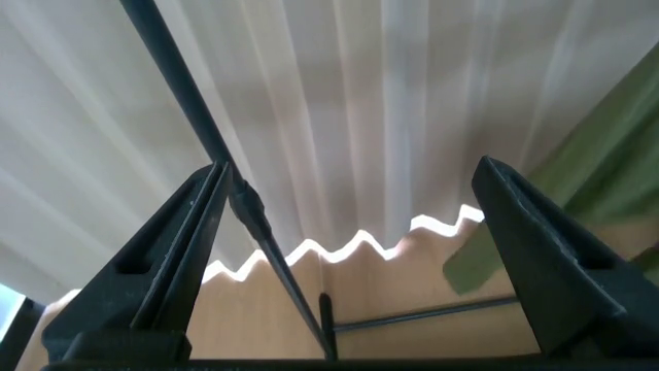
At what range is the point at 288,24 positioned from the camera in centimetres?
58.9

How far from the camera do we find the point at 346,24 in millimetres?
595

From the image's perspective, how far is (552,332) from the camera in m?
0.11

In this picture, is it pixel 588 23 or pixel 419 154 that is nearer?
pixel 588 23

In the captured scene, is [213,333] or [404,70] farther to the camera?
[213,333]

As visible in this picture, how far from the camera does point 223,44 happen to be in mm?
606

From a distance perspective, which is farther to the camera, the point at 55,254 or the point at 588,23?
the point at 55,254

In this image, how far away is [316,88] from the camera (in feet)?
2.25

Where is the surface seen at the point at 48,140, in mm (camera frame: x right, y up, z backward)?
(-593, 98, -721)

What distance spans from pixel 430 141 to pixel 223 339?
33.12 inches

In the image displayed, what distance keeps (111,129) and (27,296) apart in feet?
3.08

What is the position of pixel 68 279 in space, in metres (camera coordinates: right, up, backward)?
(-0.873, -0.320, -1.142)

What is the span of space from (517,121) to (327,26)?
510mm

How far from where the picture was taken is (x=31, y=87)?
63.1 cm

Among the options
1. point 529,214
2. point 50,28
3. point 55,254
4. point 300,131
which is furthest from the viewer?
point 55,254

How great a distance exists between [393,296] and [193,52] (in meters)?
0.84

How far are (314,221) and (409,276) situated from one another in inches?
13.67

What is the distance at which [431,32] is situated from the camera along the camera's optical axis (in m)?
0.62

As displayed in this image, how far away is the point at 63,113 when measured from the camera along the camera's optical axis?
2.225 feet

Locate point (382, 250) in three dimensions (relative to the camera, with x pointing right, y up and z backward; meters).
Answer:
(0.193, -0.215, -1.120)

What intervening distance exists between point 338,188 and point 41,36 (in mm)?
669

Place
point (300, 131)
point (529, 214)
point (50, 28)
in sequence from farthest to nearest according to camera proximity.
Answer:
1. point (300, 131)
2. point (50, 28)
3. point (529, 214)

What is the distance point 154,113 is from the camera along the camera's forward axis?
2.280 feet
